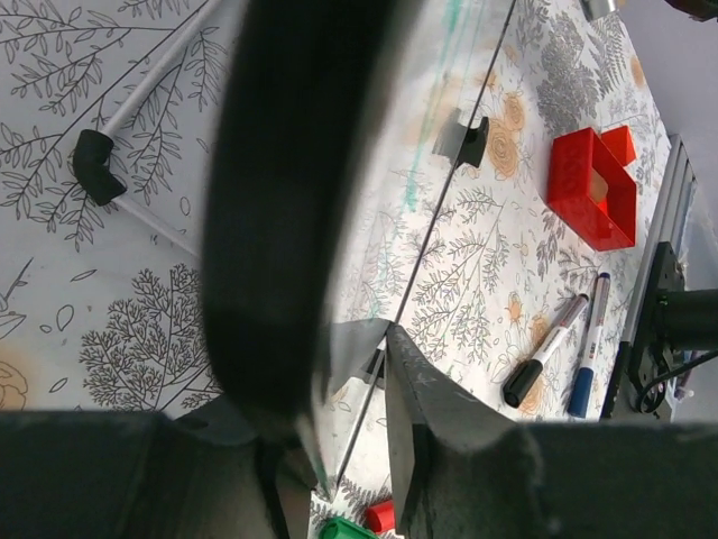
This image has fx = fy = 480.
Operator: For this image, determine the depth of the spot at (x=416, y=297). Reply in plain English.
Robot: 0.273 meters, roughly.
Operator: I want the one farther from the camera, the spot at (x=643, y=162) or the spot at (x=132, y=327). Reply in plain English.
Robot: It's the spot at (x=643, y=162).
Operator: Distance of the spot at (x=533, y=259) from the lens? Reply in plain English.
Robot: The depth is 0.365 meters.
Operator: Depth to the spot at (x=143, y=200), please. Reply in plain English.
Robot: About 0.180 meters.
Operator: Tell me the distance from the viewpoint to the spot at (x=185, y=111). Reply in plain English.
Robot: Close to 0.196 meters.
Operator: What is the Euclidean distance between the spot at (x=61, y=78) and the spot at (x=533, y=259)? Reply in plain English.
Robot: approx 0.314 meters
